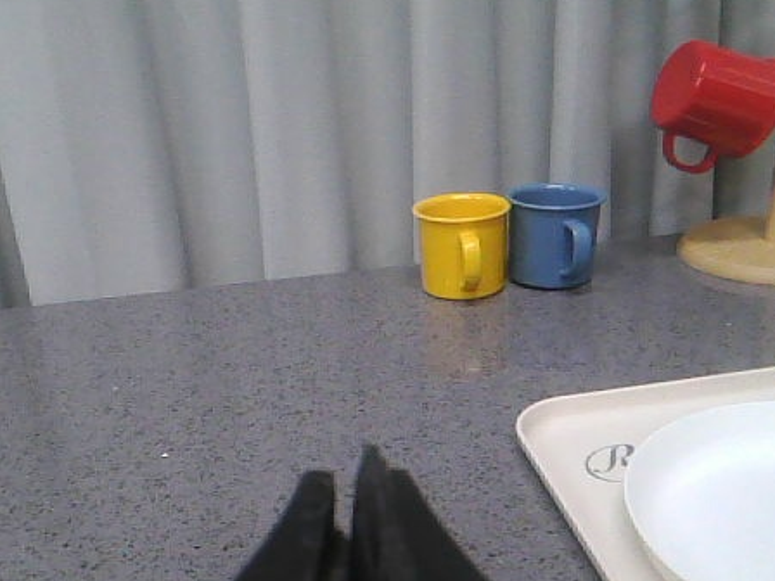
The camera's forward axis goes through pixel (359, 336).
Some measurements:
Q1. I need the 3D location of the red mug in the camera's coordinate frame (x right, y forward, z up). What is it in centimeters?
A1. [26.0, 61.4, 17.2]

